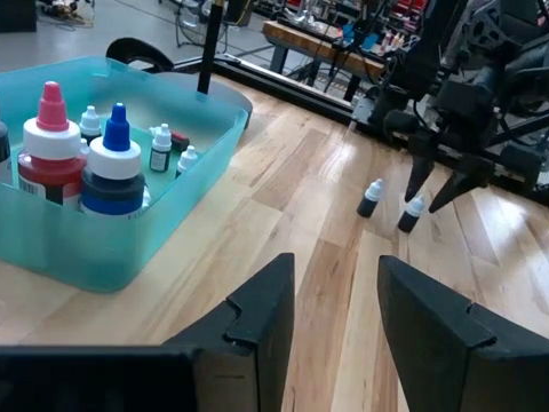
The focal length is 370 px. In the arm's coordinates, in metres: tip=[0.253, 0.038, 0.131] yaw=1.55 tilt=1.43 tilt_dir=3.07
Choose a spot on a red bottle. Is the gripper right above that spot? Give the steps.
Red bottle: pixel (52, 155)
Spot straight below the gripper: below the image
Gap right in the image ≈ -0.151 m
Gap up in the image ≈ 0.117 m
Image right, in the arm's axes = (cos(yaw), sin(yaw)) = (cos(1.55), sin(1.55)) = (0.021, 1.000)
Image up, in the arm's axes = (-sin(yaw), cos(yaw)) = (-1.000, 0.021)
Move = gap right · image right + gap up · image up = -0.151 · (0.021, 1.000) + 0.117 · (-1.000, 0.021) = (-0.120, -0.149) m
Goal = tip + move = (0.253, 0.038) + (-0.120, -0.149) = (0.133, -0.111) m
Distance to move = √((-0.120)² + (-0.149)²) = 0.191 m
Lined up (within 0.02 m)? 0.191 ≥ 0.02, so no
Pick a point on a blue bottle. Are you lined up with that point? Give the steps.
Blue bottle: pixel (113, 172)
Spot straight below the gripper: below the image
Gap right in the image ≈ -0.112 m
Gap up in the image ≈ 0.109 m
Image right, in the arm's axes = (cos(yaw), sin(yaw)) = (cos(1.55), sin(1.55)) = (0.021, 1.000)
Image up, in the arm's axes = (-sin(yaw), cos(yaw)) = (-1.000, 0.021)
Move = gap right · image right + gap up · image up = -0.112 · (0.021, 1.000) + 0.109 · (-1.000, 0.021) = (-0.111, -0.110) m
Goal = tip + move = (0.253, 0.038) + (-0.111, -0.110) = (0.142, -0.072) m
Distance to move = √((-0.111)² + (-0.110)²) = 0.156 m
Lined up (within 0.02 m)? 0.156 ≥ 0.02, so no
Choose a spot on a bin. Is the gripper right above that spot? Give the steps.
Bin: pixel (158, 218)
Spot straight below the gripper: below the image
Gap right in the image ≈ -0.094 m
Gap up in the image ≈ 0.144 m
Image right, in the arm's axes = (cos(yaw), sin(yaw)) = (cos(1.55), sin(1.55)) = (0.021, 1.000)
Image up, in the arm's axes = (-sin(yaw), cos(yaw)) = (-1.000, 0.021)
Move = gap right · image right + gap up · image up = -0.094 · (0.021, 1.000) + 0.144 · (-1.000, 0.021) = (-0.146, -0.091) m
Goal = tip + move = (0.253, 0.038) + (-0.146, -0.091) = (0.107, -0.053) m
Distance to move = √((-0.146)² + (-0.091)²) = 0.172 m
Lined up (within 0.02 m)? 0.172 ≥ 0.02, so no
